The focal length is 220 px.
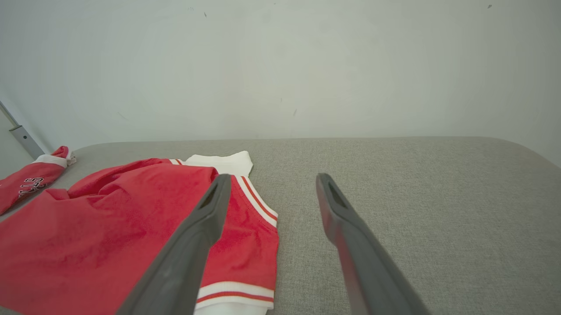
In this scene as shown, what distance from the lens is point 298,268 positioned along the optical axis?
7.83 inches

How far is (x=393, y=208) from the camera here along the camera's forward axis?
0.242 meters

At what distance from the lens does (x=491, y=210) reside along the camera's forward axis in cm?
22.5

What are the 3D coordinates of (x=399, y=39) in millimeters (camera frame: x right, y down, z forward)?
(239, -232, 418)

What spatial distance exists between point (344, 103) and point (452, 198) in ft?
1.056

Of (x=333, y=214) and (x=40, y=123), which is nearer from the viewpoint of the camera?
(x=333, y=214)

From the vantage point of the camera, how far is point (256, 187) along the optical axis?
0.299m

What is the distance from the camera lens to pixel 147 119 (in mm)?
654

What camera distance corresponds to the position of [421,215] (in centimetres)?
23.0

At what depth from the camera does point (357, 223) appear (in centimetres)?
7.7

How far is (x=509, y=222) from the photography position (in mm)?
211

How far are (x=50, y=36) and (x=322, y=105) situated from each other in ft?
2.557

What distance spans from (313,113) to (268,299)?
0.440 m

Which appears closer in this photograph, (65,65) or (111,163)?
(111,163)

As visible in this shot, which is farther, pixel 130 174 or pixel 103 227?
pixel 130 174

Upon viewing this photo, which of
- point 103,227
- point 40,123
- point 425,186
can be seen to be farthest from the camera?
point 40,123

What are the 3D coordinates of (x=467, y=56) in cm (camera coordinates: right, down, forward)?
(37.3, -19.8, 40.8)

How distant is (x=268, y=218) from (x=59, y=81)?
854mm

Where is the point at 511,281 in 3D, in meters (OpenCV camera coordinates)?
(0.193, 0.104, 0.165)

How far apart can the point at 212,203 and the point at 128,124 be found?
2.512 ft

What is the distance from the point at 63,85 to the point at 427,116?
3.438ft

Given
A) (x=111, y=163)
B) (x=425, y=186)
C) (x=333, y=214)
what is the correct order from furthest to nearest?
(x=111, y=163) → (x=425, y=186) → (x=333, y=214)

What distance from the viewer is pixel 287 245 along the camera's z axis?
0.219 meters
